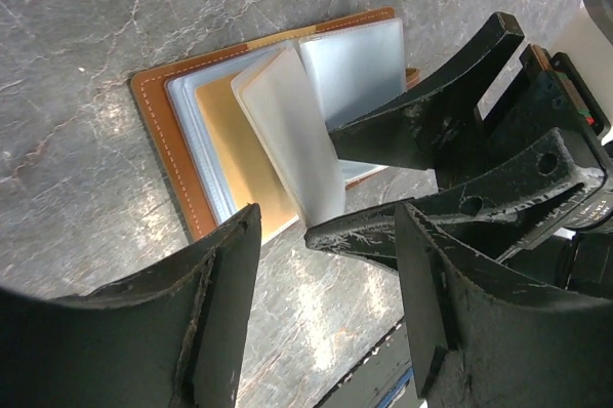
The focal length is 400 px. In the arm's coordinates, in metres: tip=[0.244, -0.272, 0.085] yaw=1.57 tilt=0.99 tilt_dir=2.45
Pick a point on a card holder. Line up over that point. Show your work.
Card holder: at (153, 116)
Spot straight below the gripper: (232, 188)
Error right in the picture ~ -0.034 m
Error up in the picture ~ 0.036 m
Picture right, in the arm's axes = (cos(yaw), sin(yaw)) = (cos(1.57), sin(1.57)) = (0.001, 1.000)
Picture up, in the arm's axes = (-sin(yaw), cos(yaw)) = (-1.000, 0.001)
Move = error right * picture right + error up * picture up = -0.034 * (0.001, 1.000) + 0.036 * (-1.000, 0.001) = (-0.036, -0.034) m
Goal = tip + move = (0.244, -0.272) + (-0.036, -0.034) = (0.208, -0.306) m
Distance to move = sqrt((-0.036)**2 + (-0.034)**2) = 0.050 m
Already lined up (within 0.02 m)? 0.050 >= 0.02, so no
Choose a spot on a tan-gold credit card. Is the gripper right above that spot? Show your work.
Tan-gold credit card: at (229, 141)
Spot straight below the gripper: (232, 188)
Error right in the picture ~ -0.001 m
Error up in the picture ~ 0.023 m
Picture right, in the arm's axes = (cos(yaw), sin(yaw)) = (cos(1.57), sin(1.57)) = (0.001, 1.000)
Picture up, in the arm's axes = (-sin(yaw), cos(yaw)) = (-1.000, 0.001)
Move = error right * picture right + error up * picture up = -0.001 * (0.001, 1.000) + 0.023 * (-1.000, 0.001) = (-0.023, -0.001) m
Goal = tip + move = (0.244, -0.272) + (-0.023, -0.001) = (0.221, -0.273) m
Distance to move = sqrt((-0.023)**2 + (-0.001)**2) = 0.023 m
Lined up (within 0.02 m)? 0.023 >= 0.02, so no
